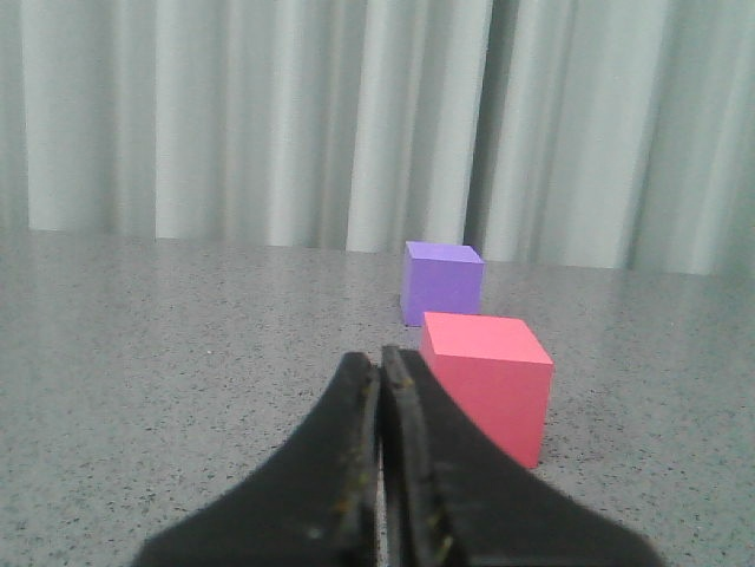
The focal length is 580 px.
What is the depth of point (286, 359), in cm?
40.6
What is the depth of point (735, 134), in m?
0.724
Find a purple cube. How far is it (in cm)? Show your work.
Position in the image: (441, 272)
Opposite edges: (403, 282), (480, 289)
Apparent span = sqrt((480 - 403)**2 + (289 - 282)**2) = 77 px
Real span ~ 6.4 cm
Depth = focal length * real span / apparent span = 580 * 6.4 / 77 = 48.2 cm
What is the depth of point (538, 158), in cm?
73.7
